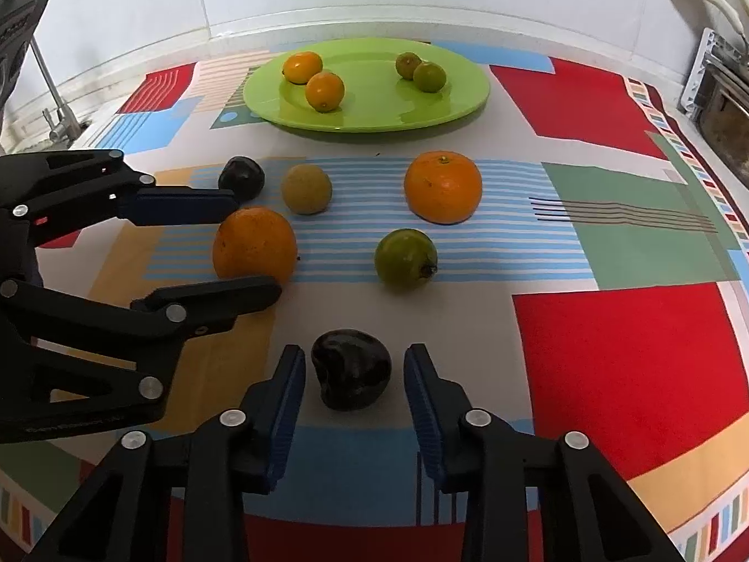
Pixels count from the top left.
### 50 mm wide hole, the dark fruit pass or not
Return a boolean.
true

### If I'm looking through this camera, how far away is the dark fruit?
111 mm

